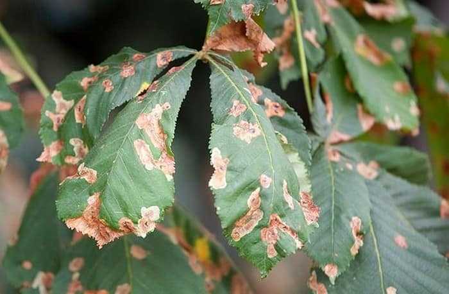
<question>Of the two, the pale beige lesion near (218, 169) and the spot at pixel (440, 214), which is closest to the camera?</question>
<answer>pale beige lesion near (218, 169)</answer>
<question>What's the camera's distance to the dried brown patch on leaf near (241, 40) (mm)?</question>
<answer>652</answer>
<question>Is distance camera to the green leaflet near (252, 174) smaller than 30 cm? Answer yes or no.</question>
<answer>No.</answer>
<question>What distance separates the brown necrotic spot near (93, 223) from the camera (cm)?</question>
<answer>60.3</answer>
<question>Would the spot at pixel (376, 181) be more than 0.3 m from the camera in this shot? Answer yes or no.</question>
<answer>Yes.</answer>
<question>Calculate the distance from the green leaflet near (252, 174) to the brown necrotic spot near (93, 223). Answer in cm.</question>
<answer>10.7</answer>
